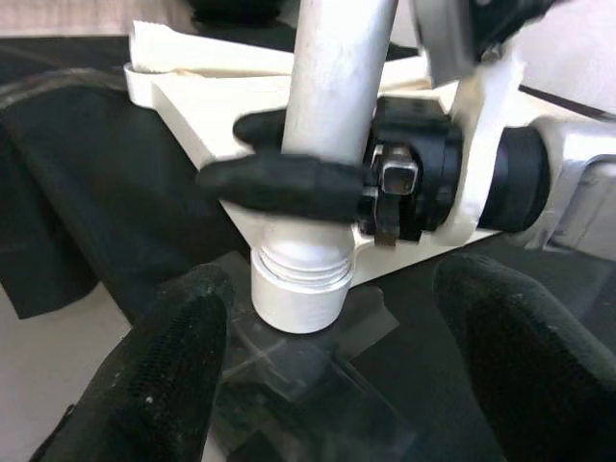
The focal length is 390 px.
(1) Looking at this photo, what's the depth of pixel [291, 215]? (in centimetres) Leave out the unit.
Solution: 14.4
(2) How far is the round threaded socket at [297, 284] from where the picture was taken? (in centimetres) Leave out the unit.
Solution: 18.7
(3) Camera-to-pixel [501, 216] range? (in centimetres) Leave out the unit.
Solution: 15.0
